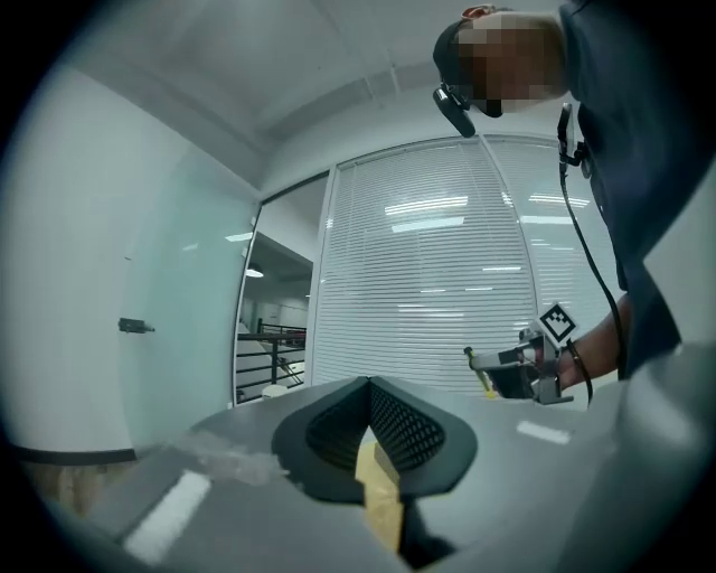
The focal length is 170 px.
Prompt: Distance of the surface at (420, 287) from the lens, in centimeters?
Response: 77.5cm

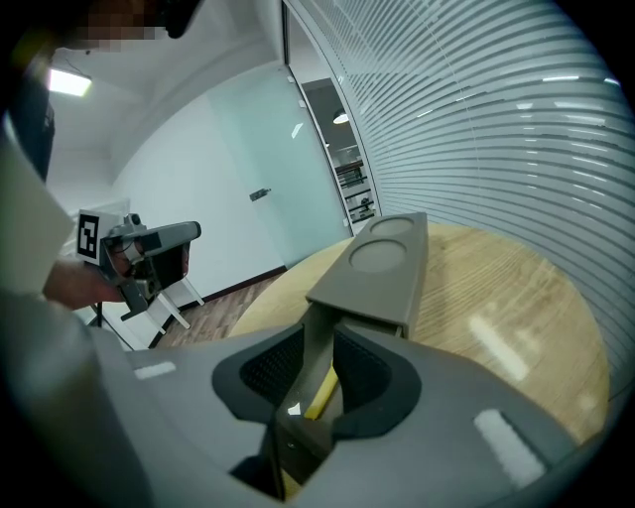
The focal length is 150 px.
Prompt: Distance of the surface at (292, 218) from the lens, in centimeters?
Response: 159.6cm

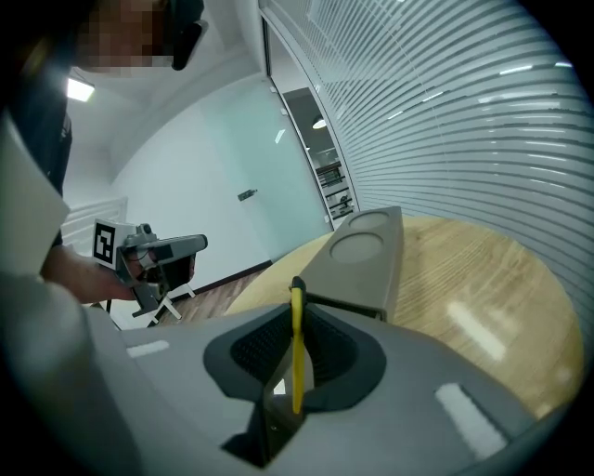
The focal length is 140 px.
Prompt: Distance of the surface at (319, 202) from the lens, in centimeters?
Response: 167.0cm

